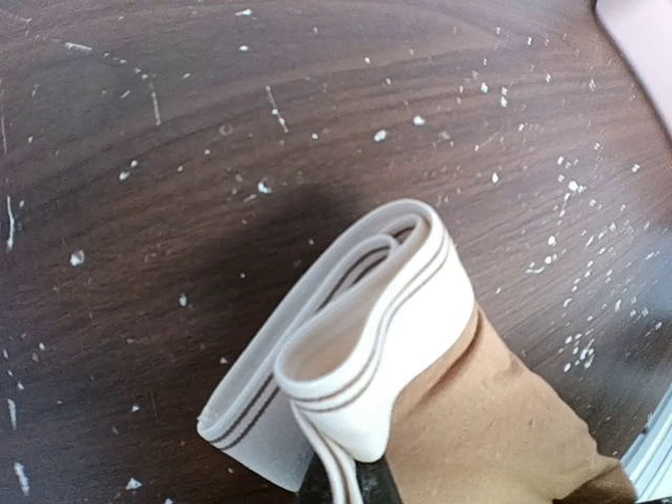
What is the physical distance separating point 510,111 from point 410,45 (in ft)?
0.186

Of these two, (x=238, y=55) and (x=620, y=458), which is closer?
(x=238, y=55)

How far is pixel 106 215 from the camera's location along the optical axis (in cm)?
8.4

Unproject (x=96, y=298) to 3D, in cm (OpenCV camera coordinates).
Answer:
(-6.9, 1.0, 8.1)

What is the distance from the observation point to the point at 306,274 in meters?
0.103

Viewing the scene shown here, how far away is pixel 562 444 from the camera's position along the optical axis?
125 millimetres

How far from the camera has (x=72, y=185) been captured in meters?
0.081

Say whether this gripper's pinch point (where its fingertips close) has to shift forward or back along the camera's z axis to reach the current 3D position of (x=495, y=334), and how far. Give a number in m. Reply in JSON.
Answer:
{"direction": "forward", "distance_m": 0.027}

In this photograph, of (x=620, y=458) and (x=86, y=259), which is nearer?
(x=86, y=259)

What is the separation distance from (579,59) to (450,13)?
0.121 metres

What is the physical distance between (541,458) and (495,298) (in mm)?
78

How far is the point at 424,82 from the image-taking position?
0.127 metres

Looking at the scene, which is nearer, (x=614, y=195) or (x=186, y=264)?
(x=186, y=264)

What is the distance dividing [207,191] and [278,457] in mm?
80

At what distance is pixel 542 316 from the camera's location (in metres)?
0.137

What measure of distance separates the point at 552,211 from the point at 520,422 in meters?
0.096

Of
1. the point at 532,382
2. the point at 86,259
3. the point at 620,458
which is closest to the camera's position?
the point at 86,259

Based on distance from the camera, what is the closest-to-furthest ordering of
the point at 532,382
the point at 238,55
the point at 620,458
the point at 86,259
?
the point at 86,259, the point at 238,55, the point at 532,382, the point at 620,458

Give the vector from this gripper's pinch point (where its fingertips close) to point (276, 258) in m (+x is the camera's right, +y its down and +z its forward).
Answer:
(-0.021, -0.053, 0.007)

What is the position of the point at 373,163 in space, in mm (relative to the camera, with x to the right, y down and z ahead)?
(9, -33, 115)

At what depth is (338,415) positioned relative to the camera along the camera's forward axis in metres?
0.071

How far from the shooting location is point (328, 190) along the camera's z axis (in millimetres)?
108

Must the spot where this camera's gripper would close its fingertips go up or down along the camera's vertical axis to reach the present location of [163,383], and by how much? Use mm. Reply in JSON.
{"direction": "up", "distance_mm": 18}

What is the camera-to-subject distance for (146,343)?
85 millimetres

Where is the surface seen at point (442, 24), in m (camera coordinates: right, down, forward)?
(0.045, -0.112, 0.136)

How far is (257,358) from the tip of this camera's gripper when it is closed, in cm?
3.6

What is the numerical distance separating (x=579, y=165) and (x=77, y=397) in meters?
0.239
